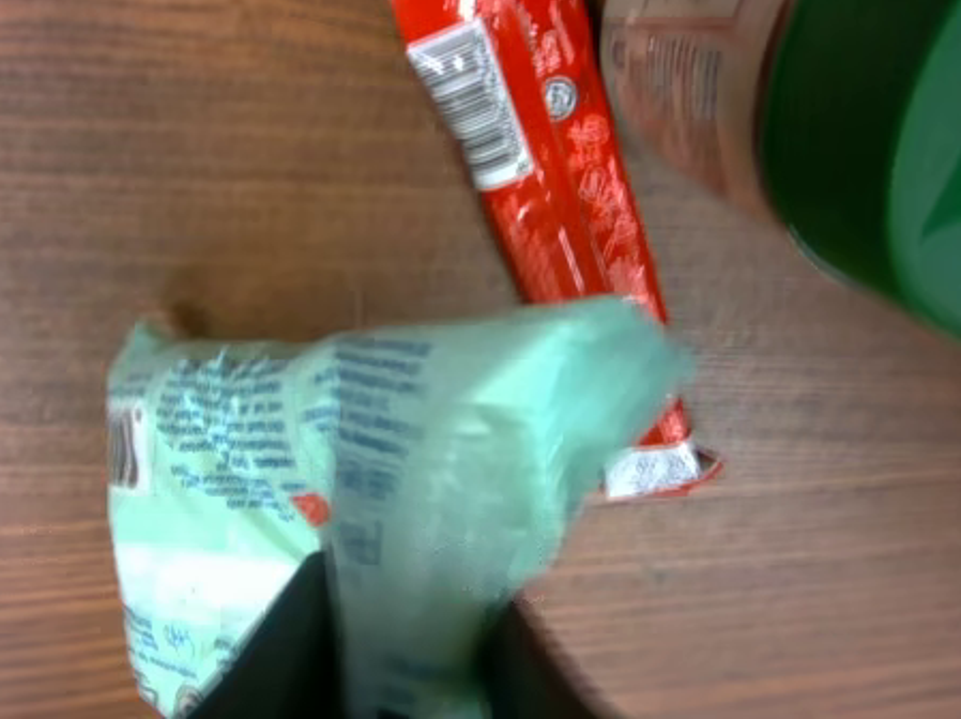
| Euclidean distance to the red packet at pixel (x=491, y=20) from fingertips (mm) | 105 |
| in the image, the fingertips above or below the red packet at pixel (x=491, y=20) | below |
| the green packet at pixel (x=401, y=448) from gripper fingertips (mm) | 28 |
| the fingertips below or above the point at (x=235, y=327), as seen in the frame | below |
